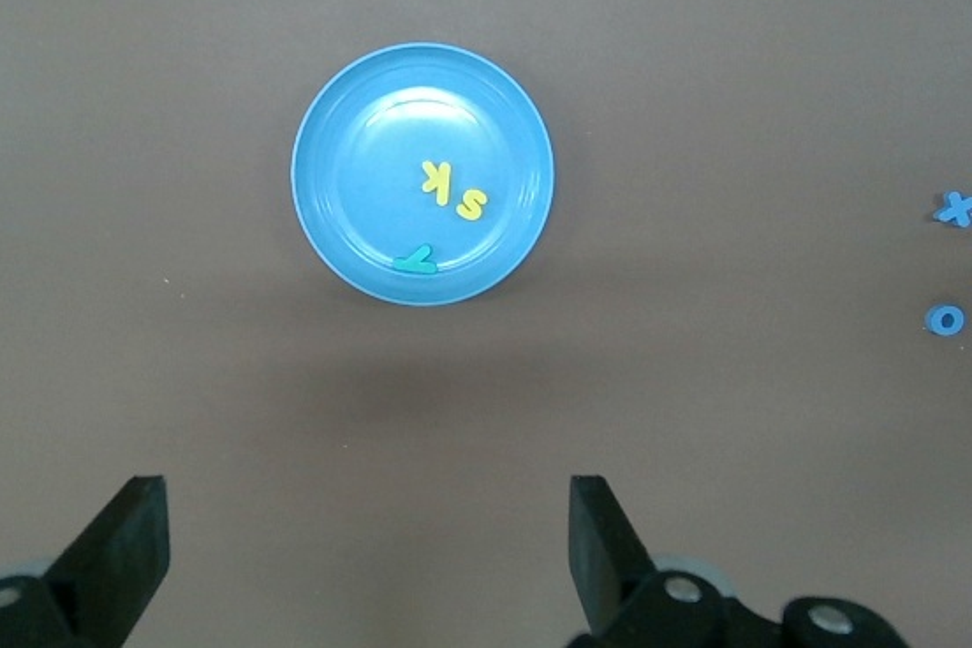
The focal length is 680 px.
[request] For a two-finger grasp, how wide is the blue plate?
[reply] about 0.195m
